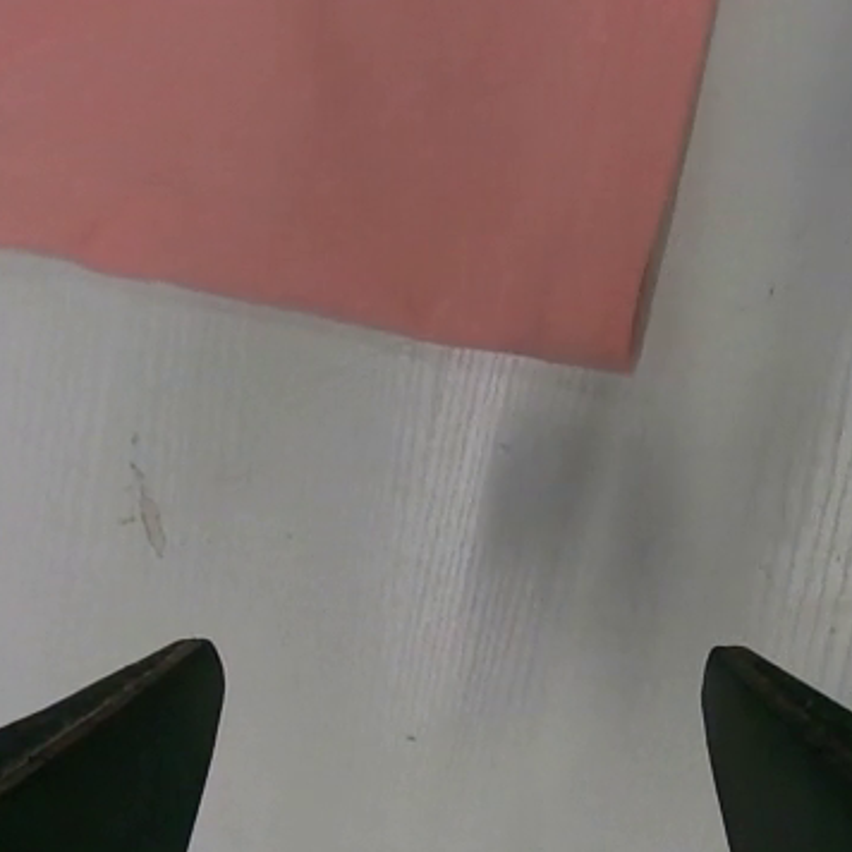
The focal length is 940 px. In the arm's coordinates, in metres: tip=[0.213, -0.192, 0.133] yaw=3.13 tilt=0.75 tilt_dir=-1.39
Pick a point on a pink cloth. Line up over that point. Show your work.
Pink cloth: at (427, 151)
Spot straight below the gripper: (551, 553)
Offset right in the image ≈ -0.032 m
Offset up in the image ≈ 0.108 m
Image right, in the arm's axes = (cos(yaw), sin(yaw)) = (cos(3.13), sin(3.13)) = (-1.000, 0.012)
Image up, in the arm's axes = (-sin(yaw), cos(yaw)) = (-0.012, -1.000)
Move = offset right · image right + offset up · image up = -0.032 · (-1.000, 0.012) + 0.108 · (-0.012, -1.000) = (0.031, -0.108) m
Target = tip + move = (0.213, -0.192) + (0.031, -0.108) = (0.244, -0.300) m
Distance to move = √(0.031² + (-0.108)²) = 0.112 m
Lined up already (within 0.02 m)? 0.112 ≥ 0.02, so no
